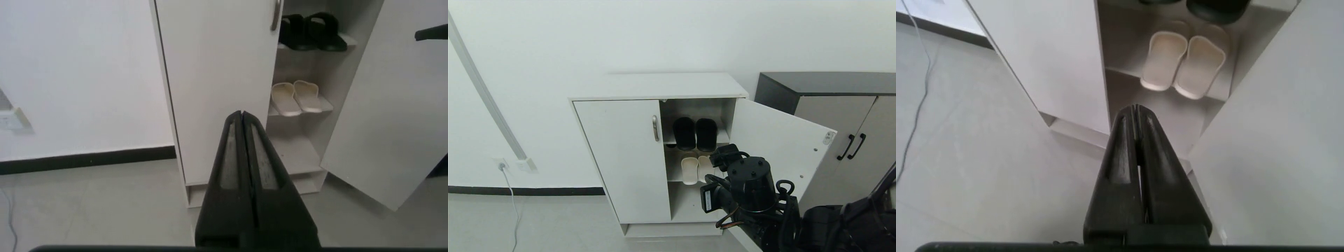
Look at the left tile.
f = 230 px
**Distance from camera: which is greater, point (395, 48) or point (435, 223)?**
point (435, 223)

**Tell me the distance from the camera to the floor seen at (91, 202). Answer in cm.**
89.1

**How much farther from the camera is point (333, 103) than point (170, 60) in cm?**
26.7

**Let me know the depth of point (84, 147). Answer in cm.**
94.8

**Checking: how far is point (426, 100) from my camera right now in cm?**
52.6

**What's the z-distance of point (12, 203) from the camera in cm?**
88.7

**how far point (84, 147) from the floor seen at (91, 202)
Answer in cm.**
22.6

